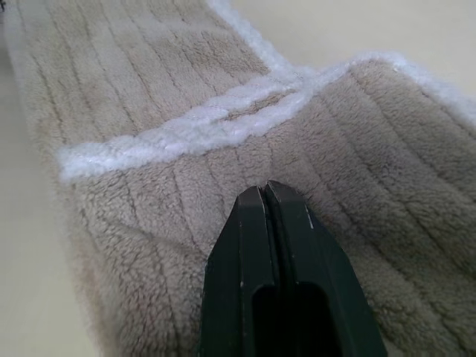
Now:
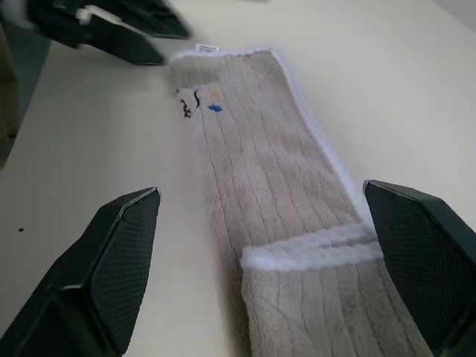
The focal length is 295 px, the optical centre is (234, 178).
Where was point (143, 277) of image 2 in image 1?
on the gripper
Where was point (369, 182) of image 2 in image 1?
on the gripper
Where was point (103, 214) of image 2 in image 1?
on the gripper
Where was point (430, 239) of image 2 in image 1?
on the gripper
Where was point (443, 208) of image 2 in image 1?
on the gripper
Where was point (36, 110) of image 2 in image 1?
out of view
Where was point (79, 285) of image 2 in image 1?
on the gripper
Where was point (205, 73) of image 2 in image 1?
out of view
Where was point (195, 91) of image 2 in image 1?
out of view
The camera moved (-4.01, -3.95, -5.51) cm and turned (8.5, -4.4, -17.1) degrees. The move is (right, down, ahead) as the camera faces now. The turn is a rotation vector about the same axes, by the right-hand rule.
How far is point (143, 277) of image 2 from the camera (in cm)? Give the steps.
Match in image 1: it moves with the camera, so can't triangulate
Depth by eye ~ 8.3 cm
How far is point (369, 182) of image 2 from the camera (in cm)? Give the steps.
Match in image 1: it moves with the camera, so can't triangulate
Depth by eye ~ 10.1 cm
